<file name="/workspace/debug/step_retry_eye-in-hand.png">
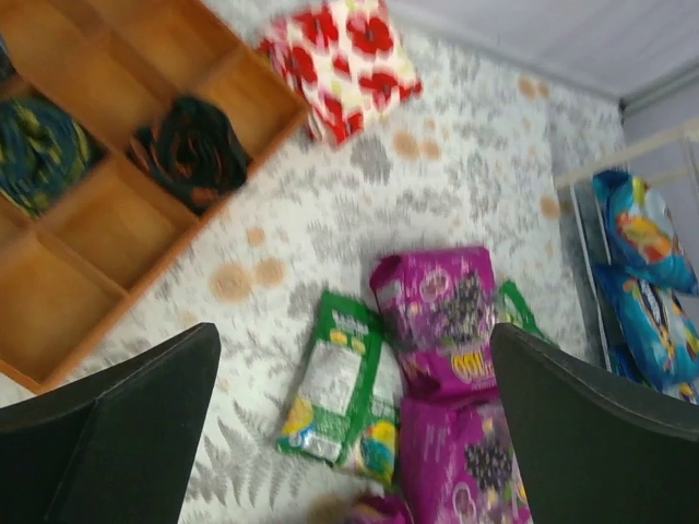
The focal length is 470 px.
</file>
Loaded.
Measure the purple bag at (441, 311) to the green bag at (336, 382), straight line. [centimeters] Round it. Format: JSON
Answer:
{"answer_cm": 13}
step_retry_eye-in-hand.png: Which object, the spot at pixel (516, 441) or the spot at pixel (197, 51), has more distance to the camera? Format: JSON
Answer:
{"answer": "spot at pixel (197, 51)"}
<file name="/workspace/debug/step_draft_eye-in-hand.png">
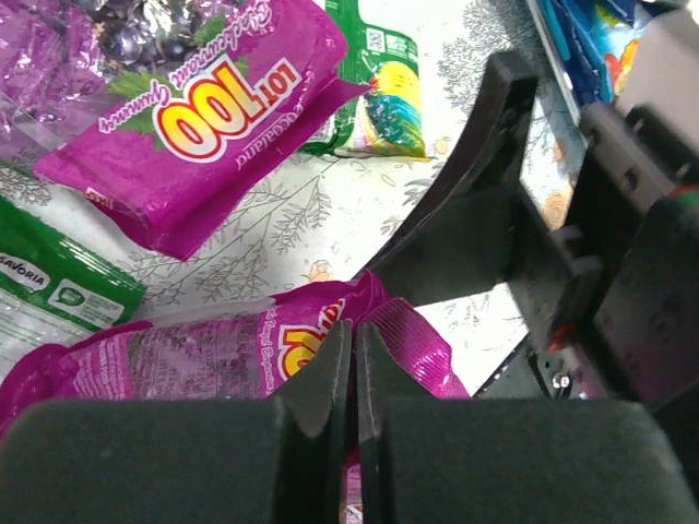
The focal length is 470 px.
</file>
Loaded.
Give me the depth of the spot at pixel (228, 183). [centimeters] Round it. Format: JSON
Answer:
{"answer_cm": 20}
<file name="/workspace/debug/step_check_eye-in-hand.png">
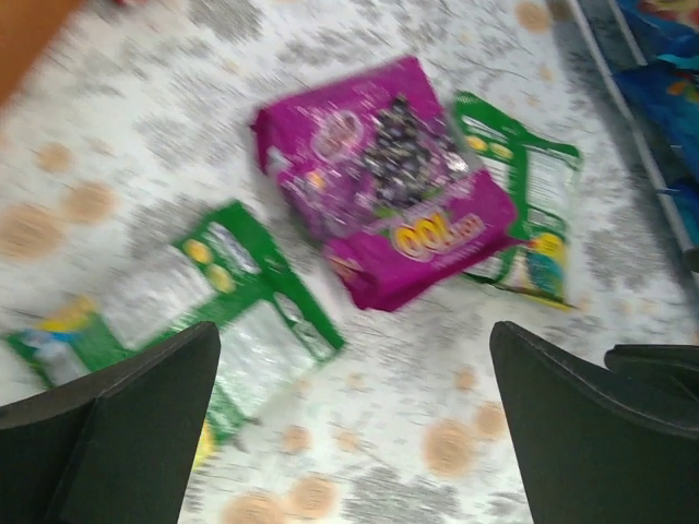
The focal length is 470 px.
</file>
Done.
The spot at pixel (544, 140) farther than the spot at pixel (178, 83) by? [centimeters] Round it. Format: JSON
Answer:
{"answer_cm": 7}
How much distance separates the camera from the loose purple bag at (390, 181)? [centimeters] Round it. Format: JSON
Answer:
{"answer_cm": 33}
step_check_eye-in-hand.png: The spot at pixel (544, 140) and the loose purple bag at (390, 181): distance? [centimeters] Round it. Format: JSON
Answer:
{"answer_cm": 19}
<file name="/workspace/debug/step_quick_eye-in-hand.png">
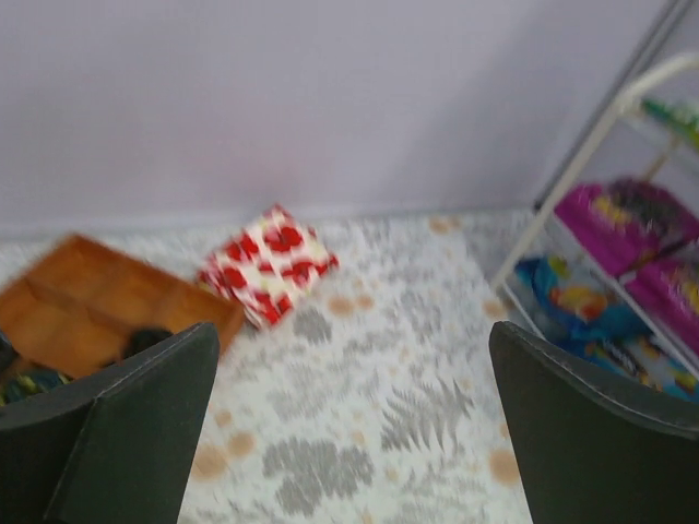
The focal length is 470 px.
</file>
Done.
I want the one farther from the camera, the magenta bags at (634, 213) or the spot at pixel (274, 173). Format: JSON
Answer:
{"answer": "spot at pixel (274, 173)"}
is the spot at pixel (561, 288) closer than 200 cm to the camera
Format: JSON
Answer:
{"answer": true}
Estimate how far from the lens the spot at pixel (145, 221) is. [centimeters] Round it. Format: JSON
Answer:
{"answer_cm": 73}
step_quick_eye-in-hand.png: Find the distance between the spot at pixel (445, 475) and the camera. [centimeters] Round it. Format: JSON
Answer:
{"answer_cm": 57}
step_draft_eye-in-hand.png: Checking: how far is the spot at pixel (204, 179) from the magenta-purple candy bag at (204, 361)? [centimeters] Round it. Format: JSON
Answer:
{"answer_cm": 7}
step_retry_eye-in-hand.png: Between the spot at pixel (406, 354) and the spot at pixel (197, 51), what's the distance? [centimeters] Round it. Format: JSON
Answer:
{"answer_cm": 37}
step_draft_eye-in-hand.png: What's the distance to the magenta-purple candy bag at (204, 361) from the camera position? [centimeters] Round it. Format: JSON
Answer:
{"answer_cm": 15}
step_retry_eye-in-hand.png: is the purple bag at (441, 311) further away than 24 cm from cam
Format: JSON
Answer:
{"answer": true}
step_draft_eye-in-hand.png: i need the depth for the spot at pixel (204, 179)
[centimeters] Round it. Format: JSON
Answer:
{"answer_cm": 18}
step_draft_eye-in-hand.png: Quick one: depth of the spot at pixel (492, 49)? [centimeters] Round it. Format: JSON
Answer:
{"answer_cm": 37}
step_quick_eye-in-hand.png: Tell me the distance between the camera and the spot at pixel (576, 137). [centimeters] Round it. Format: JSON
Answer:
{"answer_cm": 93}
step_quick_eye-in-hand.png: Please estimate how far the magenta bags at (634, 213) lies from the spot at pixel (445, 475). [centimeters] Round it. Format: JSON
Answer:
{"answer_cm": 42}
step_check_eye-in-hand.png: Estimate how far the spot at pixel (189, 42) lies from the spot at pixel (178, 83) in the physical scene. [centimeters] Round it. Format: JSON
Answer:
{"answer_cm": 4}
